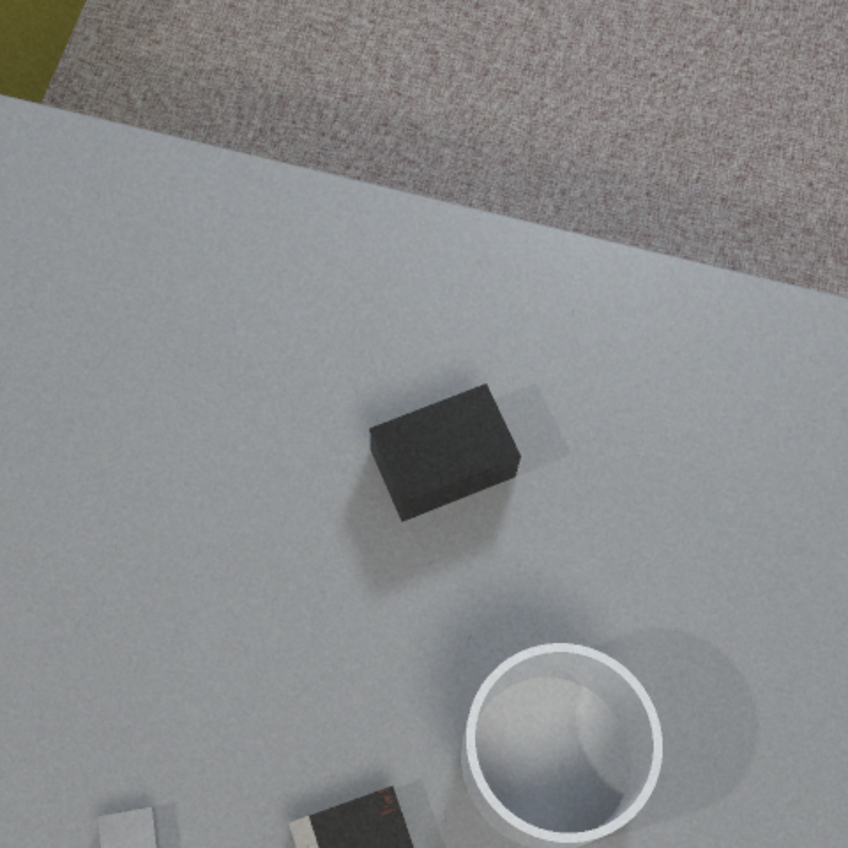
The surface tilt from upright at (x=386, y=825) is 90°.
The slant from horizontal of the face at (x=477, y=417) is 0°.
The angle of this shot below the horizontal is 69°.
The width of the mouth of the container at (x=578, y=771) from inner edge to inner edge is 7.3 cm.
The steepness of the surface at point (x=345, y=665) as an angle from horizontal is 0°.
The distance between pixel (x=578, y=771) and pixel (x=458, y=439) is 15.9 cm.
